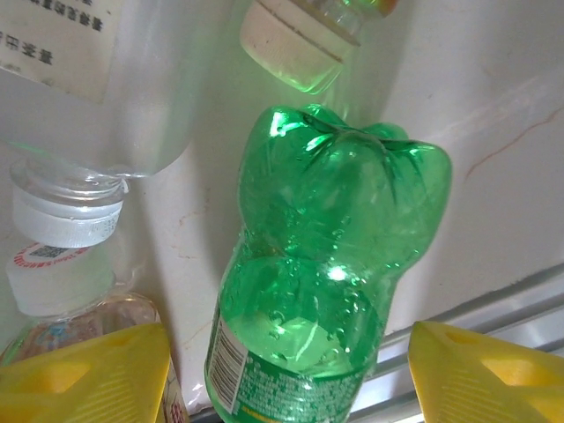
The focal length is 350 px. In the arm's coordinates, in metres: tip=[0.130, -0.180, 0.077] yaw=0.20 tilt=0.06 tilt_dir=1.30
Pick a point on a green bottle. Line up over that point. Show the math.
Green bottle: at (326, 265)
Where the gripper would land: (287, 327)
Offset right in the picture ≈ 0.011 m
Offset up in the picture ≈ 0.019 m
Picture right, in the arm's axes = (cos(yaw), sin(yaw)) = (cos(0.20), sin(0.20)) = (0.980, 0.199)
Picture up, in the arm's axes = (-sin(yaw), cos(yaw)) = (-0.199, 0.980)
Move = offset right * picture right + offset up * picture up = 0.011 * (0.980, 0.199) + 0.019 * (-0.199, 0.980) = (0.007, 0.021) m
New position = tip + move = (0.130, -0.180) + (0.007, 0.021) = (0.137, -0.159) m
Distance to move = sqrt(0.007^2 + 0.021^2) = 0.022 m
Lined up before moving (within 0.02 m)? 0.022 >= 0.02, so no
